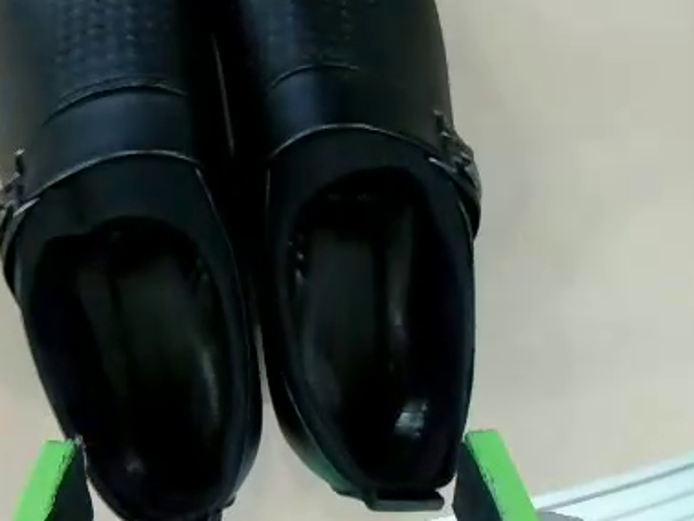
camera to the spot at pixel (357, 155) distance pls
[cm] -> 17.5 cm
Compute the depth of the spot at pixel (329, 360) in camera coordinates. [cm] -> 19.6 cm
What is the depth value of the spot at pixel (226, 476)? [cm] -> 18.9 cm
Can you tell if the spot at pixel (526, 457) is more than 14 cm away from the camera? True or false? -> true
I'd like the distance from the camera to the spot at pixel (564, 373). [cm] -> 31.4 cm
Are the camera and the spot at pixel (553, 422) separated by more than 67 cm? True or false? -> false
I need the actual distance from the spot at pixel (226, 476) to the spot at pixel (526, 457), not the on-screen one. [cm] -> 18.5 cm
